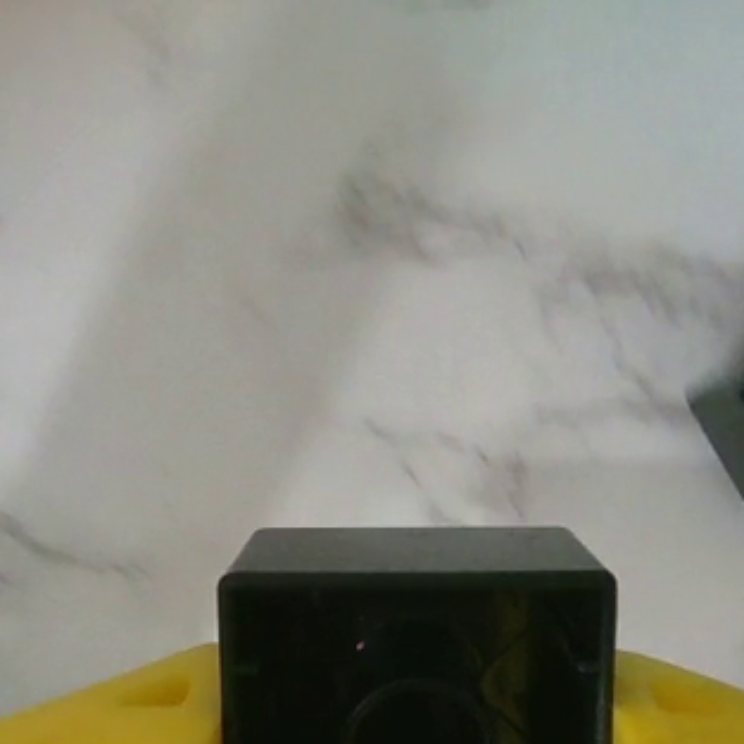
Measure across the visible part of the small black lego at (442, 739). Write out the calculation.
Actual size ≈ 3.1 cm
Endpoints: (224, 739), (612, 739)
Size in the image = 612 − 224 = 388 px
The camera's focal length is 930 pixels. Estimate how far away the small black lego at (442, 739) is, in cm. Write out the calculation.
Depth = focal length × actual size ÷ size in the image = 930 × 3.1 ÷ 388 = 7.4 cm
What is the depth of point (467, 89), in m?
0.152
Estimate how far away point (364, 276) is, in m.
0.150
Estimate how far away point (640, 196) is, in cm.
15.4
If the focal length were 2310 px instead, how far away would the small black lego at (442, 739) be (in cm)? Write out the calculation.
Depth = focal length × actual size ÷ size in the image = 2310 × 3.1 ÷ 388 = 18.5 cm
